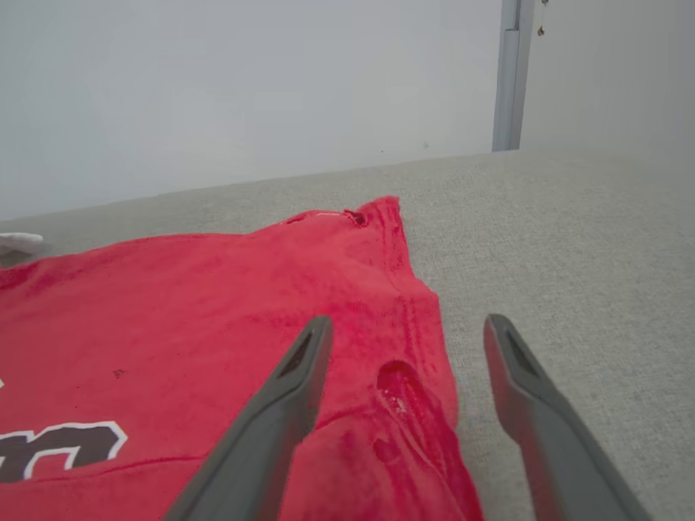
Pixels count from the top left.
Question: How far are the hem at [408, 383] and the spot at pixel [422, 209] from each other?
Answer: 0.163 m.

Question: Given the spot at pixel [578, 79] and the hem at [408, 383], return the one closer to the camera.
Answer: The hem at [408, 383].

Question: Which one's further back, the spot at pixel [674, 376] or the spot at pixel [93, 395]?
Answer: The spot at pixel [93, 395].

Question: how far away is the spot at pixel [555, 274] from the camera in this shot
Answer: 0.206 m.

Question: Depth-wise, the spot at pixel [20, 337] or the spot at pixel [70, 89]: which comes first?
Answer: The spot at pixel [20, 337].

